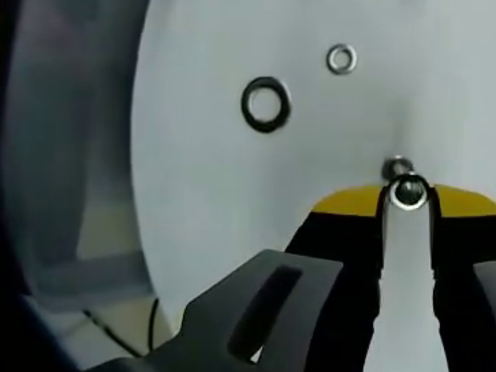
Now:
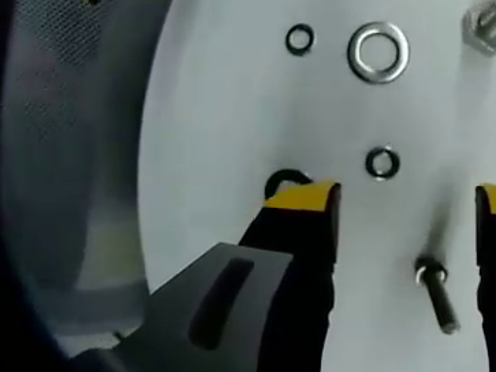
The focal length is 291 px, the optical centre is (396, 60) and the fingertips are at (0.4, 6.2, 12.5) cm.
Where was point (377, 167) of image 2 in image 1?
[334, 62]
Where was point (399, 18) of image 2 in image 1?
out of view
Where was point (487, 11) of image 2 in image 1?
out of view
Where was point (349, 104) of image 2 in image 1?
[309, 13]
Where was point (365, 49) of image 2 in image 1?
out of view
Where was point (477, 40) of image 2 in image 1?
out of view
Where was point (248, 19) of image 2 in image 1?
out of view
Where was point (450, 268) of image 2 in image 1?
[415, 162]
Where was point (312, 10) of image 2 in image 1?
out of view
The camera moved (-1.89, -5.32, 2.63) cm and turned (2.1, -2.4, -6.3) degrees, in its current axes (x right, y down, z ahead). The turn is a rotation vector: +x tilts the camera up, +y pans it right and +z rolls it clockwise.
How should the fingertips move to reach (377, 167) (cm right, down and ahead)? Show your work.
In image 1: (334, 62)
Lens distortion: small
Without the rotation = (334, 62) rotated by (-2.1, 2.4, 6.3) degrees = (346, 66)
Shift in y = 66 − 167 = -101 px
Pixels from centre = 66 − 60 = 6 px
Depth = (focal length × move down − pixels from centre × move ahead) ÷ shift = (291 × (-5.32) − 6 × 2.63) ÷ (-101) = (-1548.12 − 15.78) ÷ (-101) = -1563.9 ÷ (-101) = 15.5 cm
Right of the camera ≈ -1.0 cm
Down from the camera ≈ 6.0 cm
Offset = (right, down, depth) − fingertips = (-1.0, 6.0, 15.5) − (0.4, 6.2, 12.5) = (-1.4, -0.2, 3.0) cm
Between the fingers? no
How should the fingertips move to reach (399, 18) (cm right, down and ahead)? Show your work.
In image 1: out of view, so can't triangulate
Estimated depth ≈ 16.8 cm
Right of the camera = (x − centre x) × depth ÷ focal length = (399 − 396) × 16.8 ÷ 291 = 0.2 cm
Down from the camera = (y − centre y) × depth ÷ focal length = (18 − 60) × 16.8 ÷ 291 = -2.4 cm
Offset = (right, down, depth) − fingertips = (0.2, -2.4, 16.8) − (0.4, 6.2, 12.5) = (-0.2, -8.6, 4.3) cm
Between the fingers? no
